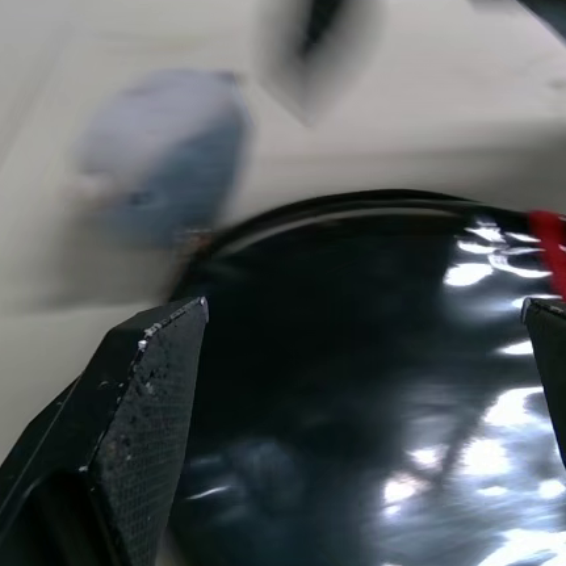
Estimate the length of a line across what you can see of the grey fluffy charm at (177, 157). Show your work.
True size: about 6.6 cm
Edges: (79, 151), (239, 162)
Size in the image = sqrt((239 - 79)^2 + (162 - 151)^2) = 160 px
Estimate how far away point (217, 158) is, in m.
0.22
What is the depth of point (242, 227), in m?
0.21
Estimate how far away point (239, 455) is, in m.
0.15
